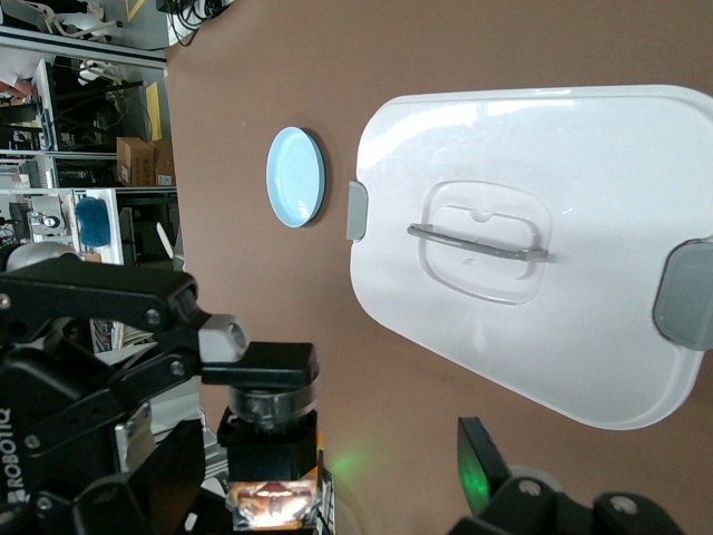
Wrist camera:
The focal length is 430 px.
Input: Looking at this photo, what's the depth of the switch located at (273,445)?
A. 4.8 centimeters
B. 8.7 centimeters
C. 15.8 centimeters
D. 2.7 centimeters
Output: C
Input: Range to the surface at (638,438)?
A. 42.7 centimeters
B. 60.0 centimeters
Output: A
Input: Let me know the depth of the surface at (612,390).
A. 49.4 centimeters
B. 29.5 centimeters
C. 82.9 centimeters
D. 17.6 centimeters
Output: B
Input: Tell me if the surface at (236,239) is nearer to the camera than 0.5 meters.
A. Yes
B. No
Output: B
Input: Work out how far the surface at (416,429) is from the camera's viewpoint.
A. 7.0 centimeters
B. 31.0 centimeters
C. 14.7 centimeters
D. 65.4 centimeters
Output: D
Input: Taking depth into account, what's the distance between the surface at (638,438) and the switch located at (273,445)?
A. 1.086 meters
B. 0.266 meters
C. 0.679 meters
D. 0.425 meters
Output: D
